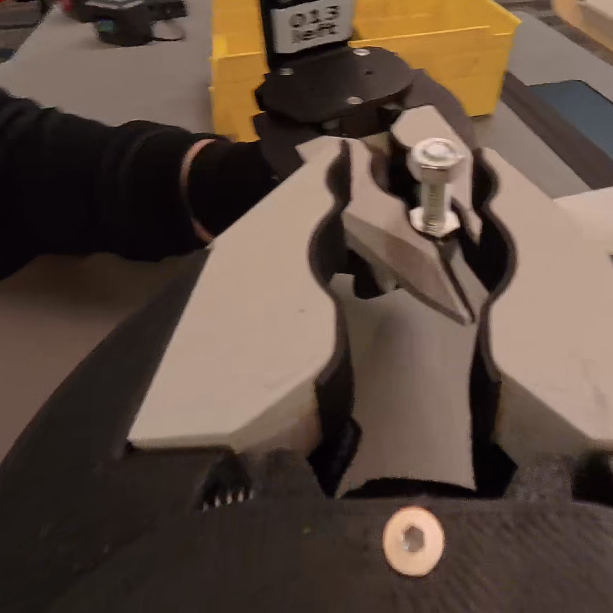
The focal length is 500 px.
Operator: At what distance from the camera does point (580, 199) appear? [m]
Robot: Roughly 0.371 m from the viewpoint.
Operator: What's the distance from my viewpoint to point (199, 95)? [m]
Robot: Roughly 0.584 m.
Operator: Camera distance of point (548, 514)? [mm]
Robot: Around 53 mm.
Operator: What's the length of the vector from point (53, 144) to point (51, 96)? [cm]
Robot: Approximately 32.5 cm.
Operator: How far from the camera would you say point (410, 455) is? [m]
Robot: Somewhere near 0.273 m.
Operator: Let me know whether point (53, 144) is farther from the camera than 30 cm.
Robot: yep
